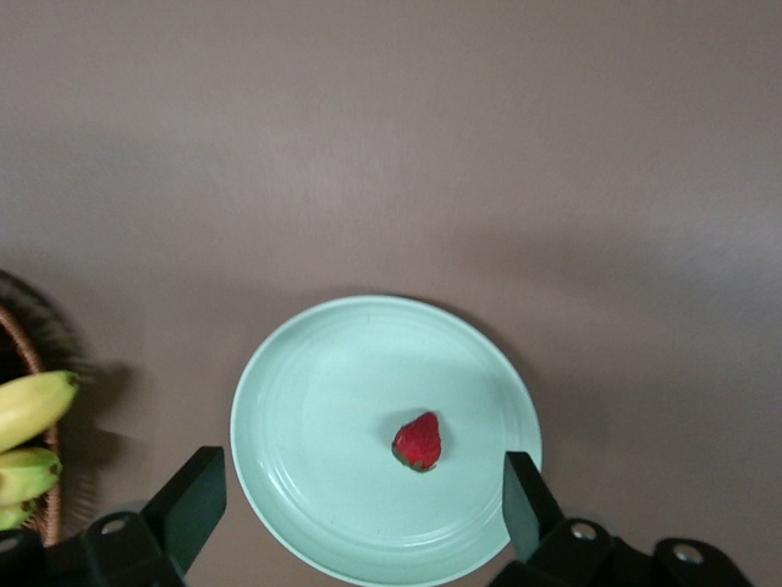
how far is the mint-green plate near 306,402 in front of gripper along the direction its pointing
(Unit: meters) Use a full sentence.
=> Depth-wise, along the approach, the mint-green plate near 306,402 lies in front of the fingers by 0.157 meters.
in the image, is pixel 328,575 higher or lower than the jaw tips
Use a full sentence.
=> Pixel 328,575 is lower in the image.
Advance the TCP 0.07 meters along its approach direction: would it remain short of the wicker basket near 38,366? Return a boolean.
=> True
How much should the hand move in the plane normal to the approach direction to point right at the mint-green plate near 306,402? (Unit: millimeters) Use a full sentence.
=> The alignment correction needed for the mint-green plate near 306,402 in the gripper frame is 50 millimeters left and 23 millimeters down.
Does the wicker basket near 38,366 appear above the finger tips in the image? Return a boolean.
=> True.
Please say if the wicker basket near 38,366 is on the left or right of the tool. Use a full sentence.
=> The wicker basket near 38,366 lies to the gripper's left.
